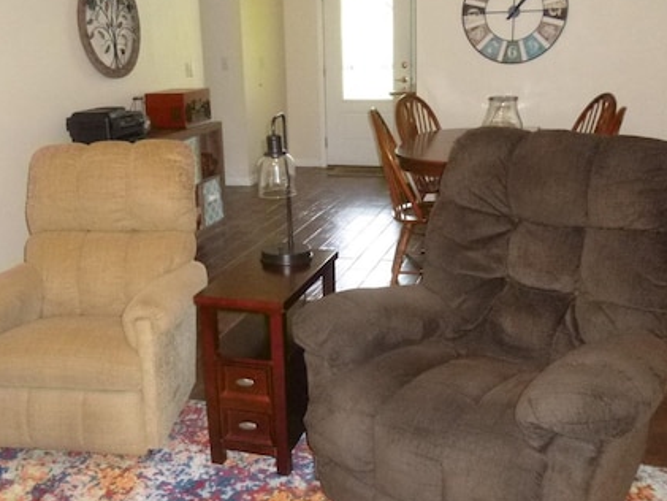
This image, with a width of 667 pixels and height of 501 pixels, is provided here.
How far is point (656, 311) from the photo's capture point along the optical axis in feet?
6.85

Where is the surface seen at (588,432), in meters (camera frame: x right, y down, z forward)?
(0.54, 0.39, 1.68)

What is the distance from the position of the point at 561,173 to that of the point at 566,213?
0.12 metres

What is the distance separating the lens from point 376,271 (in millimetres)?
4368

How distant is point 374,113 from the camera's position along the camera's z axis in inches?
156

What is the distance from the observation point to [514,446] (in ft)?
5.83

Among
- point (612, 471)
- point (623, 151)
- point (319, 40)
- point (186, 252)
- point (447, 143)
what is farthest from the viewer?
point (319, 40)

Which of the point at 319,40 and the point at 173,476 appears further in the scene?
the point at 319,40

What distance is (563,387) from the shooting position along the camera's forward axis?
1719 millimetres

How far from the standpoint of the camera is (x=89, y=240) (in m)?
2.83

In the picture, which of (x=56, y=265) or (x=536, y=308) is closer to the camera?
(x=536, y=308)

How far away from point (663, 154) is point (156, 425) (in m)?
1.71

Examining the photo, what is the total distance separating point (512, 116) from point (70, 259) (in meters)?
2.49

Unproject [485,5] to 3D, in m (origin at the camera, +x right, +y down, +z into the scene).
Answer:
(1.02, -1.65, 5.24)

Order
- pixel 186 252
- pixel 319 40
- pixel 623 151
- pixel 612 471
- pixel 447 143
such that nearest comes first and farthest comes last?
pixel 612 471 → pixel 623 151 → pixel 186 252 → pixel 447 143 → pixel 319 40

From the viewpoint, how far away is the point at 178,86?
5.96 m

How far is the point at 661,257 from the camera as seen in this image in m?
2.10

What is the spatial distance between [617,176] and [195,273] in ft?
4.69

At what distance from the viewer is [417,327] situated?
7.44 ft

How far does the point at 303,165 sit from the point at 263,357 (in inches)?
228

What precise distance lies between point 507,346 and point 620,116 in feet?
7.86

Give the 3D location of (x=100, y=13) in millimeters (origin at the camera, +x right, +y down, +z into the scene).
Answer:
(-1492, -1519, 4757)
